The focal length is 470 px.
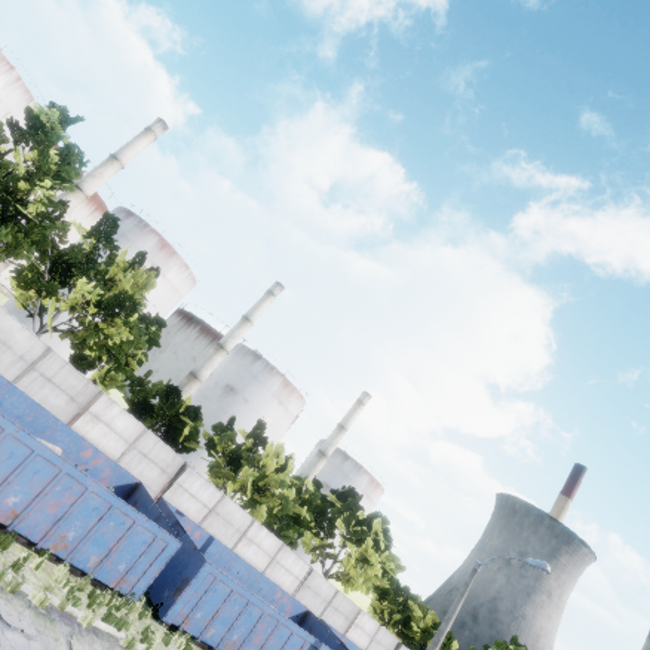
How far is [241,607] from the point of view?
18171 mm

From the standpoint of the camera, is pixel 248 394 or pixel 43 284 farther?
pixel 248 394

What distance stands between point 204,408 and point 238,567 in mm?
40197

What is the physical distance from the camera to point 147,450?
72.4 ft

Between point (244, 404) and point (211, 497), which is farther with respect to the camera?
point (244, 404)

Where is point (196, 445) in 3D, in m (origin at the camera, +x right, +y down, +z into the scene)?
(-7.09, 6.41, 26.15)

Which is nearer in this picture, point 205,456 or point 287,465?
point 287,465

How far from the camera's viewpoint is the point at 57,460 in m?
13.0

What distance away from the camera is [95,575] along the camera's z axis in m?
14.4

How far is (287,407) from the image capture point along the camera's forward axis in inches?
2554

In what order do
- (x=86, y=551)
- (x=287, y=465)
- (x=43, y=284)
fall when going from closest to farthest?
(x=86, y=551), (x=43, y=284), (x=287, y=465)

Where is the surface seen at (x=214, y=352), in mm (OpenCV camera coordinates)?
(-13937, 3150, 58567)

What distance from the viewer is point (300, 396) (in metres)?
66.3

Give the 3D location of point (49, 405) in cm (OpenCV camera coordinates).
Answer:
(-1123, 322, 1889)

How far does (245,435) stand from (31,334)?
53.3ft

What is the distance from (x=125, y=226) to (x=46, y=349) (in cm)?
3466

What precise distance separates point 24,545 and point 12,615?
10.5 feet

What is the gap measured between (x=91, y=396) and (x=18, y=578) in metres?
9.04

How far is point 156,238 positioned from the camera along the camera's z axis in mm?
49502

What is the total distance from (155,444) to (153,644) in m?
9.38

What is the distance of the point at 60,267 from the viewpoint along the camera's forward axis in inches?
911

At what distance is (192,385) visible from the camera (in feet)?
187

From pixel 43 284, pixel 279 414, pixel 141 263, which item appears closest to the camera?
pixel 43 284
